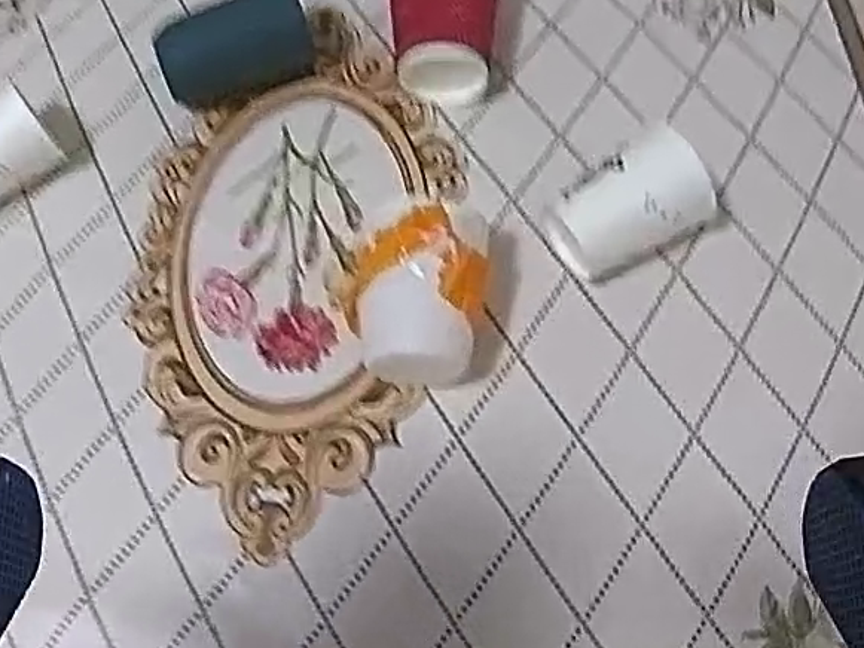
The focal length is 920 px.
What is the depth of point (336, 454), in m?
0.502
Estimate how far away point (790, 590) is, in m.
0.439
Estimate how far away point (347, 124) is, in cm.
63.5
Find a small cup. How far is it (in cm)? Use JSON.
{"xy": [415, 289], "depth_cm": 48.4}
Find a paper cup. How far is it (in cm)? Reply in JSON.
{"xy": [655, 193], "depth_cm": 52.0}
